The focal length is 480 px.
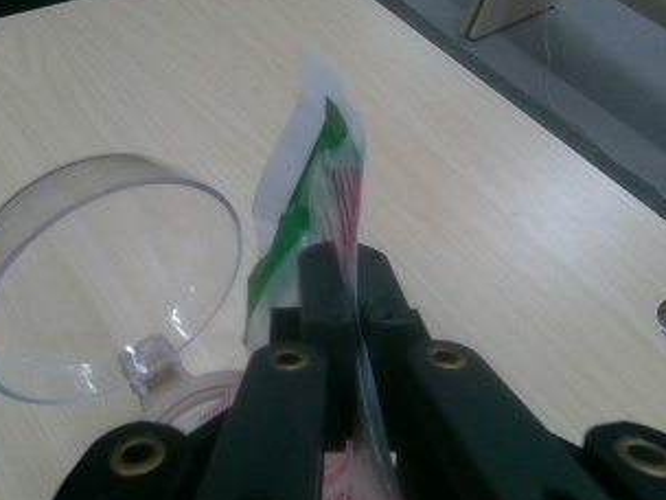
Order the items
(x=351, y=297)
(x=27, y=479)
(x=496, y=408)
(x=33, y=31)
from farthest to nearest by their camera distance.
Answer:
(x=33, y=31) > (x=27, y=479) > (x=351, y=297) > (x=496, y=408)

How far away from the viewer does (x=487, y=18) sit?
62.65 inches

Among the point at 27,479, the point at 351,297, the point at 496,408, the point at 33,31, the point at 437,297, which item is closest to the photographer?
the point at 496,408

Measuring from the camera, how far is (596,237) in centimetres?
38.4

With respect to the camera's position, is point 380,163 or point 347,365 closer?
point 347,365

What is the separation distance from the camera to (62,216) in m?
0.10

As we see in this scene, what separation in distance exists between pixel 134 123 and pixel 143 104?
0.02 meters

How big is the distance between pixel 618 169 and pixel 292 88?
1320 mm

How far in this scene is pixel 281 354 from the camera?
7.4 cm

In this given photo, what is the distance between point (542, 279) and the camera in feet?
1.15

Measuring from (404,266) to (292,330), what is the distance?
0.25 m

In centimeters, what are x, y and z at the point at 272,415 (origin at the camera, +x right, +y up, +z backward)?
(-0.8, -2.1, -6.0)

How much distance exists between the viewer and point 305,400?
6.3 cm

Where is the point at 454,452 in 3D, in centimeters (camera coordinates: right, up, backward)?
(1.4, -2.4, -5.7)

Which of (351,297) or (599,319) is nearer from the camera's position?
(351,297)

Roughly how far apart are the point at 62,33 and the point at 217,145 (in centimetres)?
17.7

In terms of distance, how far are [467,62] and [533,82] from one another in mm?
215

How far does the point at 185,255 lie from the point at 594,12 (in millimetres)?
2117

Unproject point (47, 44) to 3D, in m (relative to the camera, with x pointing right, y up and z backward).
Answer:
(-0.235, 0.169, -0.370)

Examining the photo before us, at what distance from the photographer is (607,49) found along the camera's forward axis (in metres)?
1.75

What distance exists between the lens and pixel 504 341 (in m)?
0.32

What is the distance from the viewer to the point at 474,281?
0.34 meters
